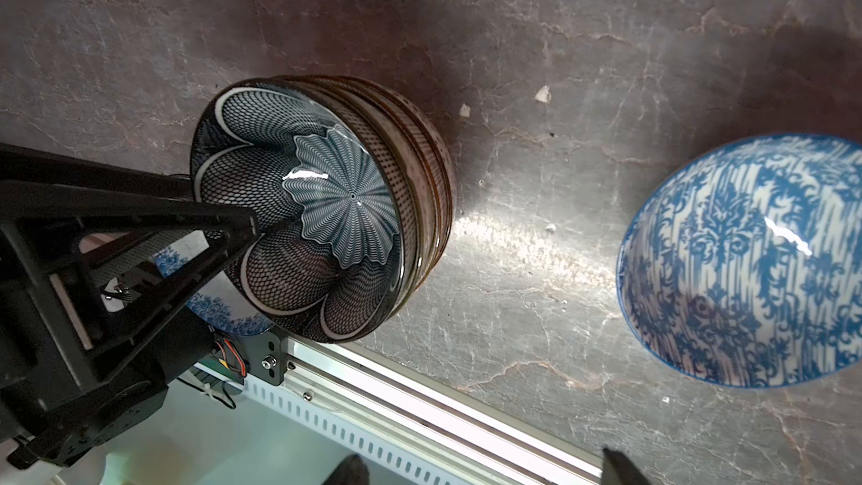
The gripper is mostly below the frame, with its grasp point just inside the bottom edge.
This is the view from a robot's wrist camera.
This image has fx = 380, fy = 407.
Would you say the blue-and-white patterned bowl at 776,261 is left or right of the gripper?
right
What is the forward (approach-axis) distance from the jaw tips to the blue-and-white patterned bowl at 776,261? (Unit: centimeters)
12.2 cm
